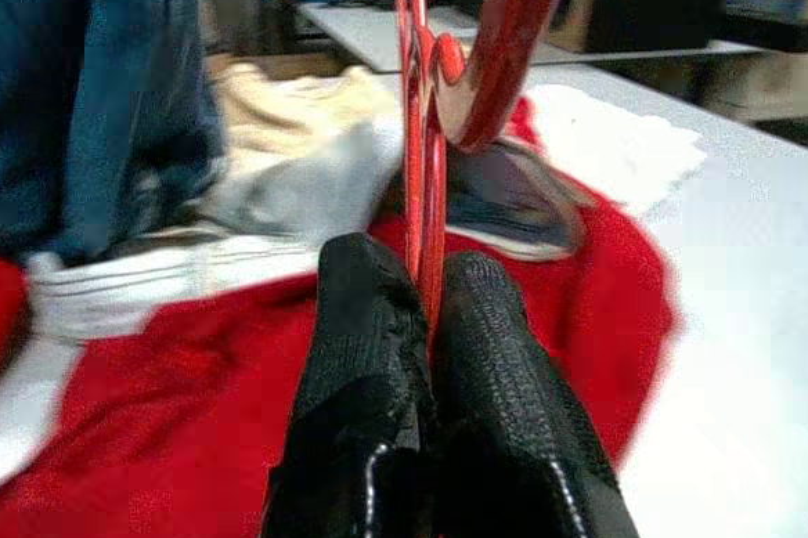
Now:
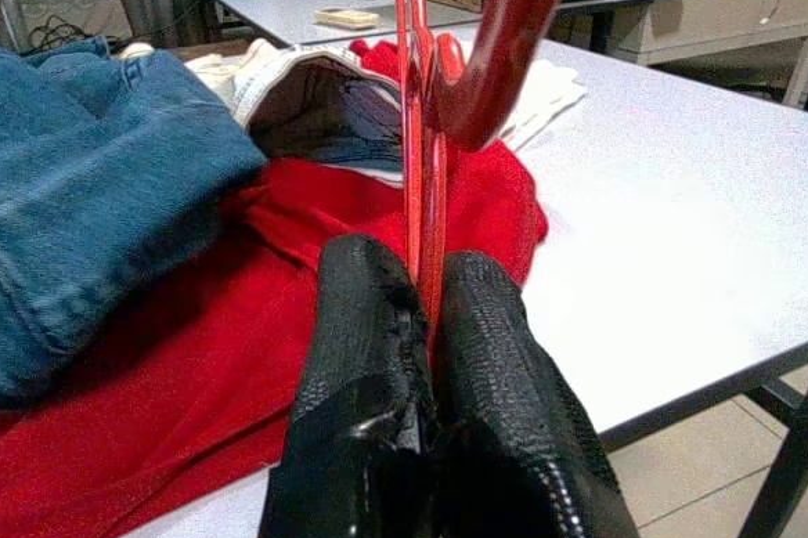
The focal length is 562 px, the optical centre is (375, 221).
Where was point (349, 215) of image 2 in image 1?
hidden
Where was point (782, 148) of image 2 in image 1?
out of view
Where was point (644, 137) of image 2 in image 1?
[771, 217]
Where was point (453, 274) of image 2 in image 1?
on the gripper
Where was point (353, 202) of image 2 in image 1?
hidden
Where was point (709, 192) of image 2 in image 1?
out of view
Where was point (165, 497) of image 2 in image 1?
out of view
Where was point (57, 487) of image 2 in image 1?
out of view
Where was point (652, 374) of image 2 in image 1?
out of view
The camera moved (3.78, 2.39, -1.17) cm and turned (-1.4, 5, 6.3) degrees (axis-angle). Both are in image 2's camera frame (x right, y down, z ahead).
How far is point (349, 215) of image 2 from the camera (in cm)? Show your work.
Same point in image 1: hidden, so can't triangulate
Depth by eye ≈ 28.3 cm
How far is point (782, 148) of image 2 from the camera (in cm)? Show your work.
Same point in image 1: out of view, so can't triangulate
Depth by eye ≈ 42.4 cm
